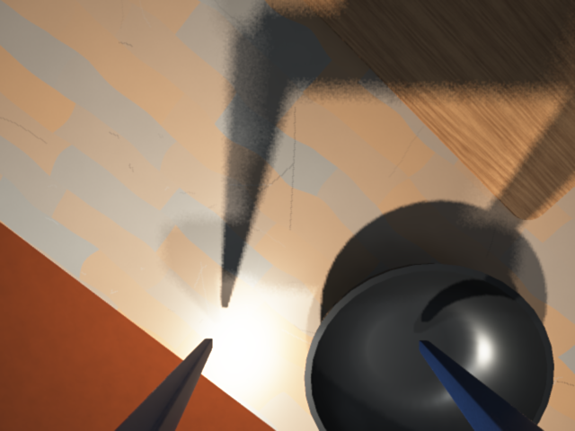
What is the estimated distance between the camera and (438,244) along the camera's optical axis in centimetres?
15.0

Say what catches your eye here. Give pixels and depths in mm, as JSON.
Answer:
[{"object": "bowl", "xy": [390, 368], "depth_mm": 158}]

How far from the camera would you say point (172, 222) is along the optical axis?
0.154 m

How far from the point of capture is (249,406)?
170 millimetres

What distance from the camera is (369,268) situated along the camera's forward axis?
6.05 inches

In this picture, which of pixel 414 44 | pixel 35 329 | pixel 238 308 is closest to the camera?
pixel 414 44

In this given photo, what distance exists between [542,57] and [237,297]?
187 mm

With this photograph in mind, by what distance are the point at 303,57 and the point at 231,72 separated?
3.5 centimetres

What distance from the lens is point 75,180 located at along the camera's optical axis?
15.2 cm

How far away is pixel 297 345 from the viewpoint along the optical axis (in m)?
0.162

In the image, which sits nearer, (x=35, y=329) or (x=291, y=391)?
(x=291, y=391)

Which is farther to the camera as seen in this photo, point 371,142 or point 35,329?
point 35,329

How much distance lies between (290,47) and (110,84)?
90mm

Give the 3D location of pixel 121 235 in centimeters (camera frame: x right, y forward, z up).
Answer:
(-8.8, 15.6, -1.1)

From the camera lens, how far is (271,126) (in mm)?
144

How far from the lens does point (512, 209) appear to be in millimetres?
145

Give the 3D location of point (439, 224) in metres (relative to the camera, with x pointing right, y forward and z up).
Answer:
(0.077, 0.149, -0.004)

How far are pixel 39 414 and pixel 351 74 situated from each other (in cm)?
156.0
